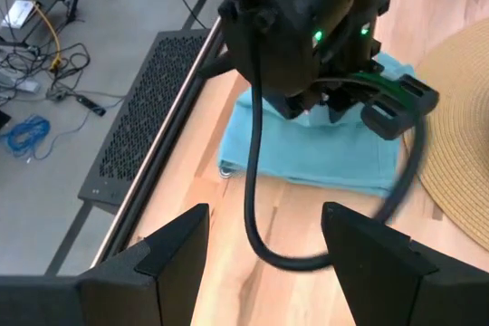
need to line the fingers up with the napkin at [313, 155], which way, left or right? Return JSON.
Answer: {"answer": "right"}
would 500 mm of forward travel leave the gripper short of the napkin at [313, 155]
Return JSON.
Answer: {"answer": false}
